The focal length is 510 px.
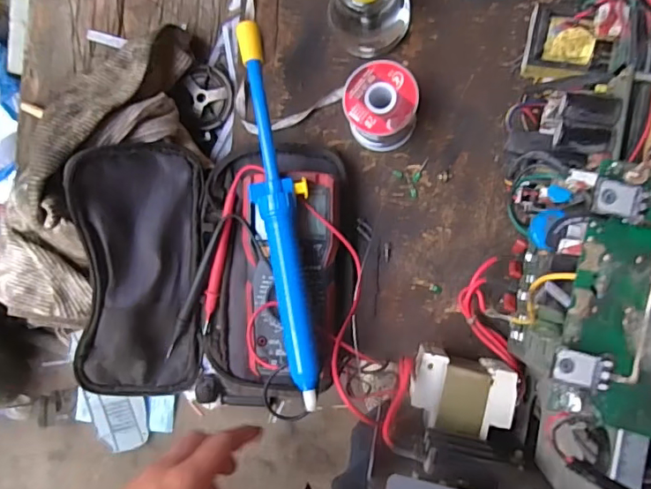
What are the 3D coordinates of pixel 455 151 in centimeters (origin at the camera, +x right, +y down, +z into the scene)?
(12.4, -8.9, 48.5)

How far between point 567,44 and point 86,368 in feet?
1.561

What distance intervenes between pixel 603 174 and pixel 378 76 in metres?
0.229

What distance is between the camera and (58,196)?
1.362 ft

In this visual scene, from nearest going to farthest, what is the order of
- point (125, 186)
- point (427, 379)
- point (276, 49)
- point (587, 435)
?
point (587, 435) → point (427, 379) → point (125, 186) → point (276, 49)

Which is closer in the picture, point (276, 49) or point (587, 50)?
point (587, 50)

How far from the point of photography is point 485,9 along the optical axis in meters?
0.489

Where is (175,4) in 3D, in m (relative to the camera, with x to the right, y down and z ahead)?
(-0.157, -0.252, 0.536)

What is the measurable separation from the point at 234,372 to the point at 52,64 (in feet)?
1.273

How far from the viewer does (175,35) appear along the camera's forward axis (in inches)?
19.55

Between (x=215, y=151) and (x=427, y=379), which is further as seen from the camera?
(x=215, y=151)

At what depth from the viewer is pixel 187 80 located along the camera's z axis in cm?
51.6

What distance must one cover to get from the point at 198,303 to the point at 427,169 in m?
0.255

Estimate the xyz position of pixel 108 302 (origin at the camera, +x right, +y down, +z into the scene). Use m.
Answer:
(-0.197, 0.052, 0.462)

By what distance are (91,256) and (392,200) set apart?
10.92 inches

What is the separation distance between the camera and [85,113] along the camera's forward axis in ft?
1.405

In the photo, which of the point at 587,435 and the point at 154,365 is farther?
the point at 154,365

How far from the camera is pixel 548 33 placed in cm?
32.8

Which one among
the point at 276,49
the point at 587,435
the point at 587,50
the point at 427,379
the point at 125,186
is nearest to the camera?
the point at 587,435

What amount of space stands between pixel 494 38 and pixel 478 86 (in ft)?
0.161

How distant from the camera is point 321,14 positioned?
1.672ft

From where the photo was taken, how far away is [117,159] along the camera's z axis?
1.430ft

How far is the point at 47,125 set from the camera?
42.2cm
